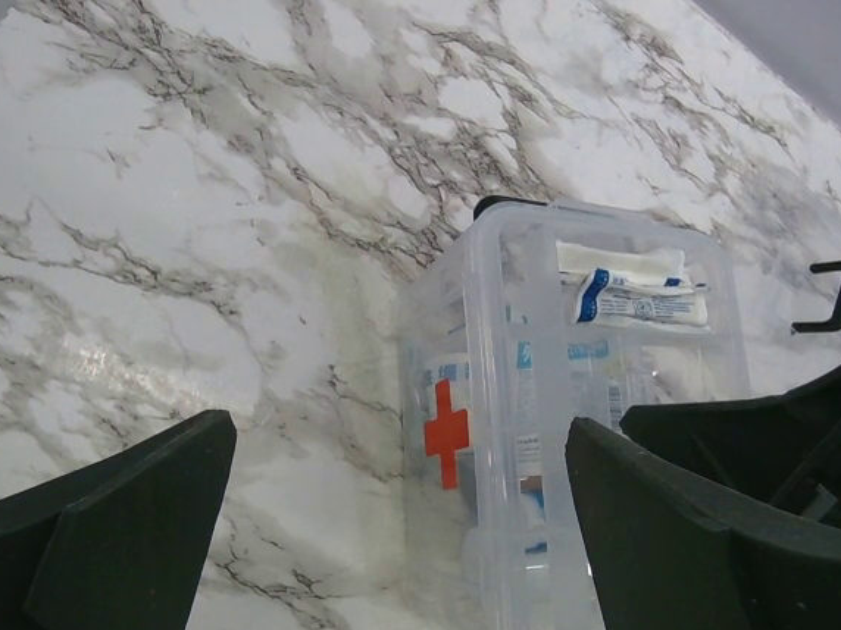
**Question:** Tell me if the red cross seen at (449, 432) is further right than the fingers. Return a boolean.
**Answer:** True

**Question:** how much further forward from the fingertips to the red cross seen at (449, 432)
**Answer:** 7.8 centimeters.

